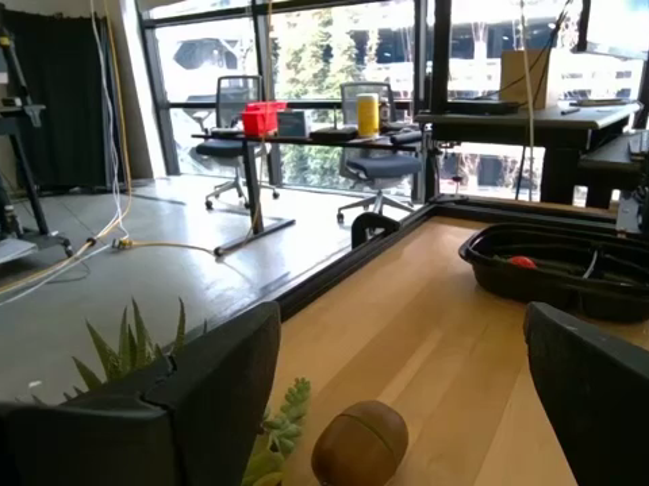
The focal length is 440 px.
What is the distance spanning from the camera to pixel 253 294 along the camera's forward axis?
218.8cm

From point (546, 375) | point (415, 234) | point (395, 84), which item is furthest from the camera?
point (395, 84)

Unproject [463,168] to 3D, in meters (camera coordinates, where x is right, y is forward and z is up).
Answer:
(0.923, 2.840, 0.499)

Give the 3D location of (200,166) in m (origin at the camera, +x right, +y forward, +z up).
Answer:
(-1.175, 4.324, 0.732)

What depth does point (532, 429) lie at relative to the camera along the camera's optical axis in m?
0.30

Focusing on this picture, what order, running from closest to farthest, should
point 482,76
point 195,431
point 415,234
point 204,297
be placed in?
point 195,431 < point 415,234 < point 204,297 < point 482,76

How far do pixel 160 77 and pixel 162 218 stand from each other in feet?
5.04

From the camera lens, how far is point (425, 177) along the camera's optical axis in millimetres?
2363

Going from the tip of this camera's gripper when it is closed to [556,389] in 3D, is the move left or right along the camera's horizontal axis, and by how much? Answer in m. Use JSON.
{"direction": "right", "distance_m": 0.028}

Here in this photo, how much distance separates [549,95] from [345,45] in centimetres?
241.9

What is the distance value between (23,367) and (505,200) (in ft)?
6.01

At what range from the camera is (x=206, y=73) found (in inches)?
154.58

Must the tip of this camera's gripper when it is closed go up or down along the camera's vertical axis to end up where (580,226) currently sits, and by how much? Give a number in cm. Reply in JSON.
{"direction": "up", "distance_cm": 4.7}

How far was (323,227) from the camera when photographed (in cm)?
311.1

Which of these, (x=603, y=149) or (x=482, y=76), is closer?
(x=603, y=149)

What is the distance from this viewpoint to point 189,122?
4.17 m

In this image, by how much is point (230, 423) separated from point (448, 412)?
0.29 meters

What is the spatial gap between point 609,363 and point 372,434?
214 millimetres

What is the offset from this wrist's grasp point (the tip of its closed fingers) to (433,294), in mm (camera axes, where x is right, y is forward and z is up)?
(110, 404, -42)

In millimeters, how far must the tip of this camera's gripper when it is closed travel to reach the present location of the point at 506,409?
272

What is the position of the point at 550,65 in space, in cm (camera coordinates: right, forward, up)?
(58.7, 108.3, 46.2)

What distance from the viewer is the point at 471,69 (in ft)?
8.98

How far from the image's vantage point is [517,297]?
1.569 ft

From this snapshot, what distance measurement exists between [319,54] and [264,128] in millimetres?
1328

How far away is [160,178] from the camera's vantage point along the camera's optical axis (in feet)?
14.78

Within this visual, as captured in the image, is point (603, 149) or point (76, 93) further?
point (76, 93)

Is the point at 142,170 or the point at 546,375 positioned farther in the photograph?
the point at 142,170
